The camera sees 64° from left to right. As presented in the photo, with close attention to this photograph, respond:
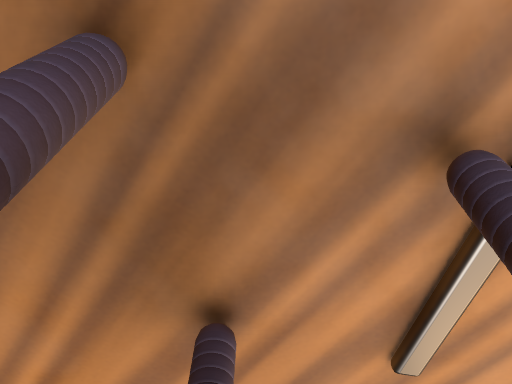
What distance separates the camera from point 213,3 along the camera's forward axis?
11.3 centimetres

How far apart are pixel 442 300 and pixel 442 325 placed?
0.014 meters

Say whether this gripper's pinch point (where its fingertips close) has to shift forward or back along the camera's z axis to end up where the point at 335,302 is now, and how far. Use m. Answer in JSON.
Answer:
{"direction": "forward", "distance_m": 0.032}

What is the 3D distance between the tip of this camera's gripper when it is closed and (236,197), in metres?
0.011

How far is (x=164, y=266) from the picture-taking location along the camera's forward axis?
0.534ft

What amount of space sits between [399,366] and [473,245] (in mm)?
70

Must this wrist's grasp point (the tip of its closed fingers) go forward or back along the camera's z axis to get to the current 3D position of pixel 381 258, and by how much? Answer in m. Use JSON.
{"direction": "forward", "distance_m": 0.019}

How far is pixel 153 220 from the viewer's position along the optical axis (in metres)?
0.151

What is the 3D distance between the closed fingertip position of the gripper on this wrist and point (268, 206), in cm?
0.7

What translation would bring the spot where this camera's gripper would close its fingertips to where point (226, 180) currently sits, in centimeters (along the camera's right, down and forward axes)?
(-1.3, -0.8, 0.1)

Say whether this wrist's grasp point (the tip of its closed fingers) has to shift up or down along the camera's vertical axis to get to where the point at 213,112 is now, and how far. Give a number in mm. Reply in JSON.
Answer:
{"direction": "up", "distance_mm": 29}

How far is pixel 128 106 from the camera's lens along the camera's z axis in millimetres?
129

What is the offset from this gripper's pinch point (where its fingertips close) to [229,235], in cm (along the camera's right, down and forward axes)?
(-1.3, 1.3, 1.4)

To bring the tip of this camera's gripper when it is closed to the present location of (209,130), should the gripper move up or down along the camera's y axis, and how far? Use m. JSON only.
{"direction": "up", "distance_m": 0.024}

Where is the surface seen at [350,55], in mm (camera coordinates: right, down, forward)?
(28, -40, 120)

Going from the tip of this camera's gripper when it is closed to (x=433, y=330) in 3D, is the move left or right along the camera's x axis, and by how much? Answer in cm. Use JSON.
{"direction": "right", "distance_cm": 7.1}

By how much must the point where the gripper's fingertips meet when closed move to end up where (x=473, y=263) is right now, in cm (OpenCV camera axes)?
(7.7, 2.3, 1.0)

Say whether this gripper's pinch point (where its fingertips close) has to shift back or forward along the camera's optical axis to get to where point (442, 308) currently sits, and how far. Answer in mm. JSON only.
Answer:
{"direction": "forward", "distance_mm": 22}

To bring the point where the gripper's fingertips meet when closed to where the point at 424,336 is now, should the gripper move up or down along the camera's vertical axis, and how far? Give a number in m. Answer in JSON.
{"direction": "down", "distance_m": 0.057}
